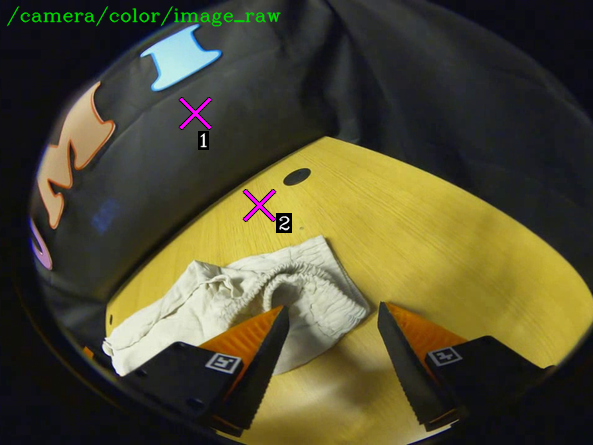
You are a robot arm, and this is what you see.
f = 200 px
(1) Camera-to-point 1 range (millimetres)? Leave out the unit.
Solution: 311
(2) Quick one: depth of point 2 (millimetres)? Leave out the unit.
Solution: 331
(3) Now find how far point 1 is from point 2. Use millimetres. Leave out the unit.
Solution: 268
